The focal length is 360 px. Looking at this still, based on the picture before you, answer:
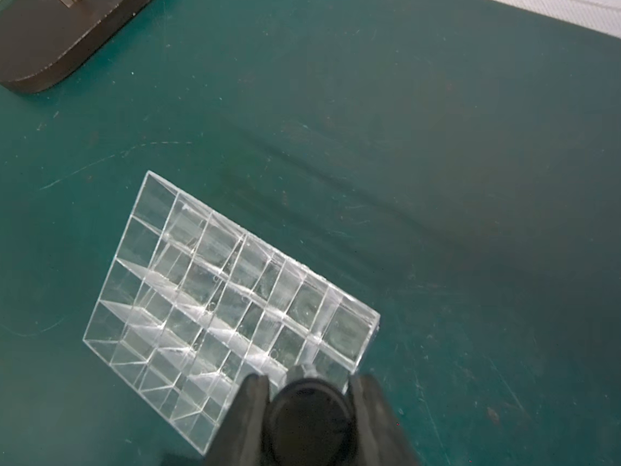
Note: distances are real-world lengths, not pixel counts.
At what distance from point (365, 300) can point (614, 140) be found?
0.634 ft

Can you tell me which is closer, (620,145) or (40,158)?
(620,145)

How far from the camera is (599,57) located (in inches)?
10.30

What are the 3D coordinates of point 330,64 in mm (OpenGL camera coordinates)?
(17, 135, -299)

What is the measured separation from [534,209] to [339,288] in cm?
13.4

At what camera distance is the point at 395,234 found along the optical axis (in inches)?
9.86

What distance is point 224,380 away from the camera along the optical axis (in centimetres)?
23.9

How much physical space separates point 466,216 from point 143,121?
0.273 m

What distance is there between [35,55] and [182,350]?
0.310m

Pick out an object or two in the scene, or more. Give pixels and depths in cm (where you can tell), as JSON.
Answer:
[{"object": "clear organizer", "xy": [219, 311]}, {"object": "black lipstick", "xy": [308, 435], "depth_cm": 8.0}]

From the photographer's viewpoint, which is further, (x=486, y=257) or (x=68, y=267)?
(x=68, y=267)

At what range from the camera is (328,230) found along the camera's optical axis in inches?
10.17

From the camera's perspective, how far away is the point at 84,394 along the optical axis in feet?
0.836

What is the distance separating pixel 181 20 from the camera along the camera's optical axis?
1.126ft

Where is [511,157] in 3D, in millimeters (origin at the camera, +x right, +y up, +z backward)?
(139, 50, -252)

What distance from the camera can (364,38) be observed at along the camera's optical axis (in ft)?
0.987

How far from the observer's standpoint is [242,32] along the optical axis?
326 millimetres

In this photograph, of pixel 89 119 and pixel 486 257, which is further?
pixel 89 119
